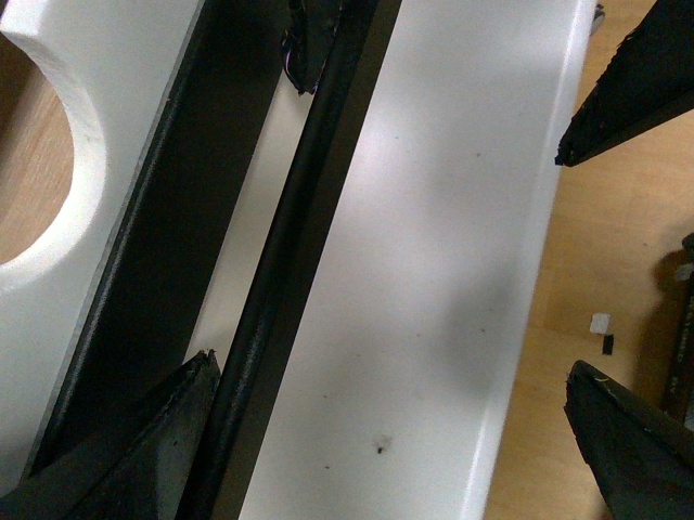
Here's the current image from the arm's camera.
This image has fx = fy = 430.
**How much is the distance from the spot at <672, 289> to the spot at <120, 210>?
(A) 39 inches
(B) 67 inches**
(A) 39 inches

**Along the viewing direction, how far away is the spot at <313, 68>?
(A) 4 inches
(B) 3 inches**
(A) 4 inches

**Which lies at a shorter distance from the camera: the spot at <120, 210> or the spot at <465, 339>?
(A) the spot at <465, 339>
(B) the spot at <120, 210>**
(B) the spot at <120, 210>

**From the viewpoint of this shot, is the spot at <406, 286> under 5 inches away?
(A) Yes
(B) No**
(B) No

**Which one is closer up, the spot at <310, 200> or the spot at <660, 330>?
(A) the spot at <660, 330>
(B) the spot at <310, 200>**
(B) the spot at <310, 200>

**please estimate depth for the spot at <672, 289>
(A) 9 inches
(B) 17 inches
(C) 32 inches
(D) 5 inches**
(C) 32 inches

